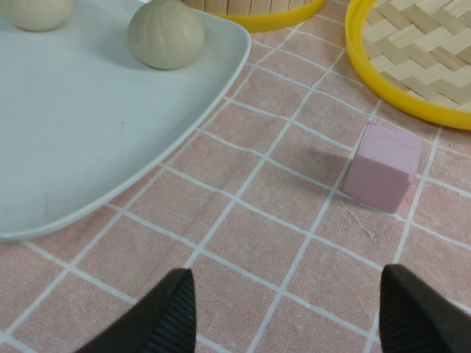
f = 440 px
For my lab report, what is the width of the small pink cube at (384, 165)? 3.4 centimetres
Which one's nearer, the shallow yellow-rimmed woven disc at (465, 60) or the small pink cube at (384, 165)? The small pink cube
What is the longest dimension of the small pink cube at (384, 165)? 4.8 centimetres
i need the depth for the white plate at (68, 118) 27.9 centimetres
